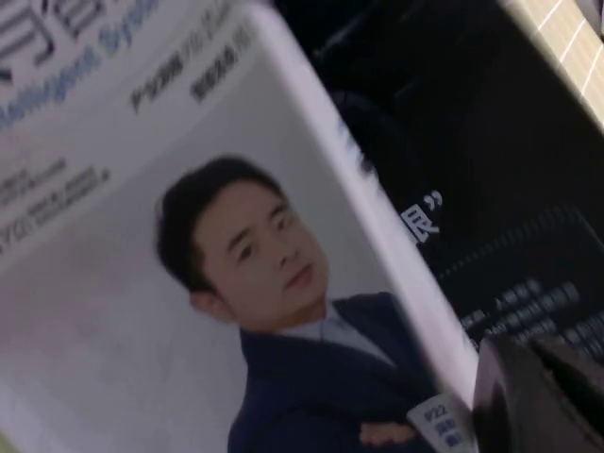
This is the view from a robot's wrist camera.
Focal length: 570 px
By my estimate, the point at (549, 393) is 9 centimeters from the camera.
Along the camera's viewing axis, the point at (493, 391) is 10 centimeters out.
The camera depth at the point at (78, 226) is 20 centimeters.
The estimated distance from the point at (114, 309) to the point at (493, 391) is 14 centimeters.
A straight line from the point at (99, 411) to the point at (155, 318) would be 4 centimeters long.
Looking through the camera, the point at (114, 309) is about 20 centimeters away.
The z-distance from the camera to the point at (99, 411) is 18 centimeters.
